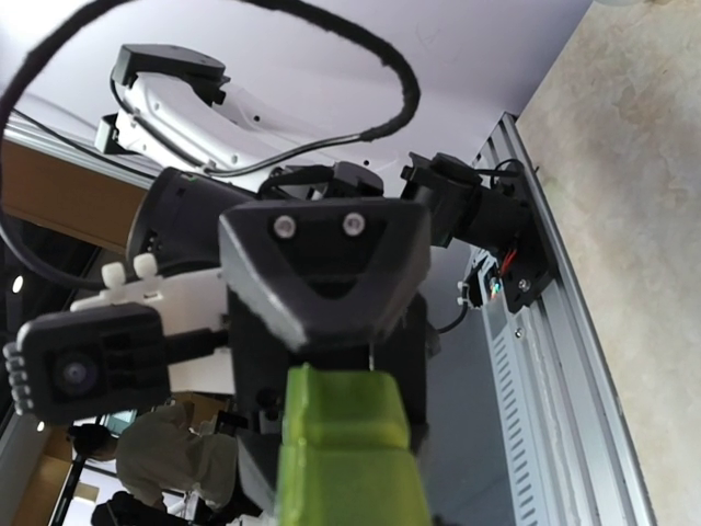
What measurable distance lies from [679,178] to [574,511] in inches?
10.08

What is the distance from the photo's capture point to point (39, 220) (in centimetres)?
161.5

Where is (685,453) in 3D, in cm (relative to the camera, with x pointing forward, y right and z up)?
(29.6, 20.5, -11.4)

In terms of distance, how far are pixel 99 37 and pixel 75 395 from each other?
65.6 cm

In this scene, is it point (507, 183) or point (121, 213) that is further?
point (121, 213)

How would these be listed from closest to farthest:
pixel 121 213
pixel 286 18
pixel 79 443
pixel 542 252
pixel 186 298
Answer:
pixel 186 298 < pixel 542 252 < pixel 286 18 < pixel 121 213 < pixel 79 443

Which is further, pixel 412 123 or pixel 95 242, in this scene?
pixel 95 242

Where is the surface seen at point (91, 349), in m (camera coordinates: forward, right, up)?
(0.173, -0.083, -0.028)

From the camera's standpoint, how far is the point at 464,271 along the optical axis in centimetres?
68.9

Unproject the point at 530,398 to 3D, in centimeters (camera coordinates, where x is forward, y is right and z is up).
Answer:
(46.5, 16.1, -11.7)

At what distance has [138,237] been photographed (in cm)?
25.5

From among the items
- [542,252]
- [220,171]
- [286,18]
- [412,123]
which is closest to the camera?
[220,171]

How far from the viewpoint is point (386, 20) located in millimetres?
651

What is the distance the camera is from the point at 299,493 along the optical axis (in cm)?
8.3

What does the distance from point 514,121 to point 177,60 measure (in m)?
0.47

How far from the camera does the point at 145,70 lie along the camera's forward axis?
423 mm

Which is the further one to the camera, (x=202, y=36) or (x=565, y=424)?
(x=202, y=36)

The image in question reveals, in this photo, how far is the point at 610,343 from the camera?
396 millimetres

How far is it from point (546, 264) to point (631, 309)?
0.12 meters

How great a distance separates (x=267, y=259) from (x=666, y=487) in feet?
0.98

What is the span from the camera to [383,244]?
150mm

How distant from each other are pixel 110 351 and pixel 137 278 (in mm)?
34

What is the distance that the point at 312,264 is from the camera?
0.511 ft
